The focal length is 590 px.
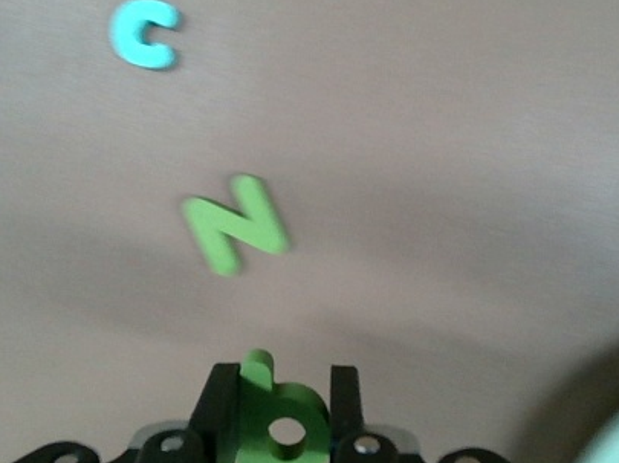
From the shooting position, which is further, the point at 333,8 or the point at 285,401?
the point at 333,8

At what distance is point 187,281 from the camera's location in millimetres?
234

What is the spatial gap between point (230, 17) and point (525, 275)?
15.2 centimetres

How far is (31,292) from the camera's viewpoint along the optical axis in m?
0.23

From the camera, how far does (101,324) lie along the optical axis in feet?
0.78

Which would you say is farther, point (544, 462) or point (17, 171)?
point (544, 462)

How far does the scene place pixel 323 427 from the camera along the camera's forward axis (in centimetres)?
15.1

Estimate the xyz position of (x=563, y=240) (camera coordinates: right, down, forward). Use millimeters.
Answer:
(100, 4, 232)

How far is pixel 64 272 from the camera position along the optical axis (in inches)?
9.20

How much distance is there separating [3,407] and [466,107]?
21.8 centimetres

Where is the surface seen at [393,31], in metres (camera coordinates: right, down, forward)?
(0.032, -0.075, 0.217)

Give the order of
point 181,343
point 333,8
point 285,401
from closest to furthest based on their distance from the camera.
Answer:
point 285,401 < point 333,8 < point 181,343

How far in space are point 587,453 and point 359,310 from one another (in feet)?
0.37

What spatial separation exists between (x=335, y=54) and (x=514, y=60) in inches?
2.68

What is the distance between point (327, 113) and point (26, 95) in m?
0.11

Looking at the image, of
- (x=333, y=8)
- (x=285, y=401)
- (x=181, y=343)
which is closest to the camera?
(x=285, y=401)

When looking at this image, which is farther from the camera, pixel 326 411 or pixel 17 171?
pixel 17 171

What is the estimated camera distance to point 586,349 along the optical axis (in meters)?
0.24

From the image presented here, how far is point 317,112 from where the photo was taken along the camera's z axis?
0.22 m

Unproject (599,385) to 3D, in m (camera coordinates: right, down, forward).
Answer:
(0.119, 0.063, 0.242)

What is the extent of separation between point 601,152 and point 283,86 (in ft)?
0.41

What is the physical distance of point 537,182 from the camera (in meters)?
0.23

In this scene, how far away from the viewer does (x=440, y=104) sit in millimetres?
222
